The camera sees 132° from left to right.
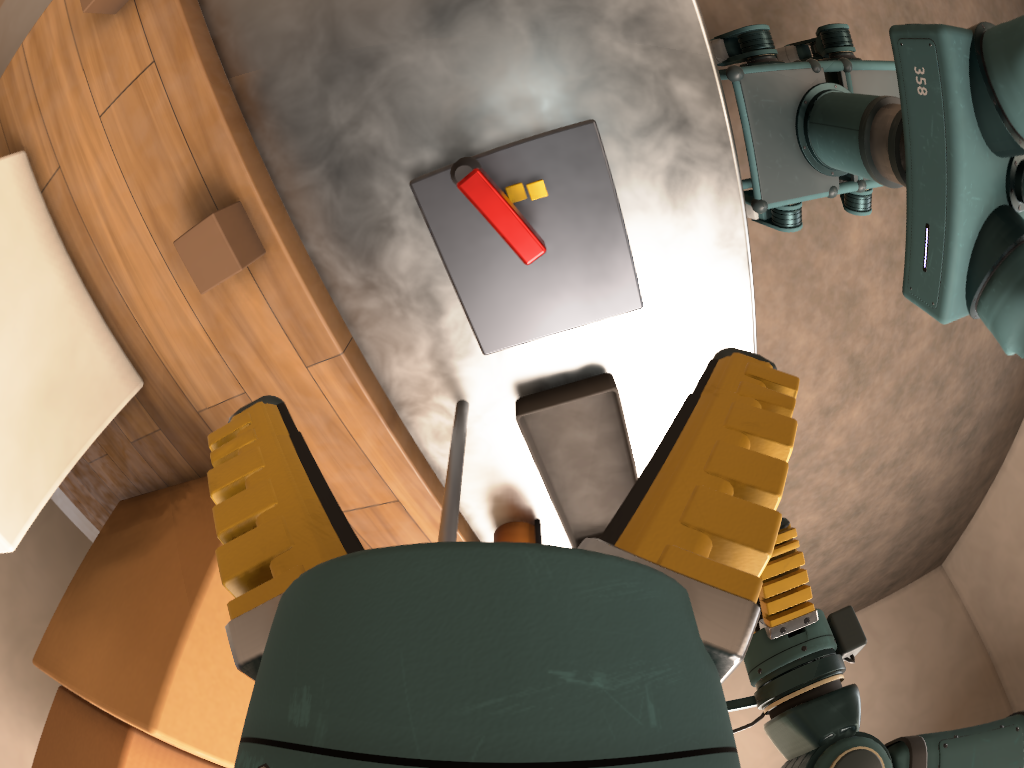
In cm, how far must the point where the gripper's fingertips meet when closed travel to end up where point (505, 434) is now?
43.9

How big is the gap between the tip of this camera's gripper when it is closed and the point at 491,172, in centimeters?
32.0

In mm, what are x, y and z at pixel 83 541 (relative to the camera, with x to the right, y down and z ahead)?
(-2707, 995, 1739)

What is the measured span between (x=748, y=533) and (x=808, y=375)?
1901mm

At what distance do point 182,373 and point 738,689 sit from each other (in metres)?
4.83

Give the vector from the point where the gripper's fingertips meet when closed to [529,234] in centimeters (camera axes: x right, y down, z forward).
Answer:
(1.9, -13.5, 24.0)

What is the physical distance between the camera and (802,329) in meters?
1.43

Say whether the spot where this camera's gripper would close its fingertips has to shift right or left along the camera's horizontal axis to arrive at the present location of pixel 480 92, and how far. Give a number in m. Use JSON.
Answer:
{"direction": "left", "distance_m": 0.023}

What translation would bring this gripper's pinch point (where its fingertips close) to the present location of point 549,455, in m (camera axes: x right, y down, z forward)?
(0.053, 0.084, 0.452)

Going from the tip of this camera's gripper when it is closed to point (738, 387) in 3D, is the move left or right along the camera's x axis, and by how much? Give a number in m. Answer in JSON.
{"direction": "right", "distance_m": 0.054}

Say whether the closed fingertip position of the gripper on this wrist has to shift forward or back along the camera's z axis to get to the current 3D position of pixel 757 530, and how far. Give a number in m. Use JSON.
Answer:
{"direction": "back", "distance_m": 0.060}

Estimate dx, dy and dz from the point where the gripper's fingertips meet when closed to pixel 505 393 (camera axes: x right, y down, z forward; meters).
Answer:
(-0.003, 0.002, 0.401)

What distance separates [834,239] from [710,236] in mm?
1288

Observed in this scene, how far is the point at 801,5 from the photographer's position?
0.79 metres

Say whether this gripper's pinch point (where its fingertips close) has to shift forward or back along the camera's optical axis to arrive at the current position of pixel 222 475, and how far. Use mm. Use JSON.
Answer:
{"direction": "back", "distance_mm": 36}

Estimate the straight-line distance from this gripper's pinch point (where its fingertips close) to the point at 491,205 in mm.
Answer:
274

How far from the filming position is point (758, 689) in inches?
8.73

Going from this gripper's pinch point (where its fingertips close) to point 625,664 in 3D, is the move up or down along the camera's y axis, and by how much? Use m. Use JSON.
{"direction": "down", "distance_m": 0.017}

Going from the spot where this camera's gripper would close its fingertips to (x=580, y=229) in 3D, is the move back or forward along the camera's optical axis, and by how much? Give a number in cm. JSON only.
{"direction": "forward", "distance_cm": 28.1}

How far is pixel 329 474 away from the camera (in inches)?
21.22
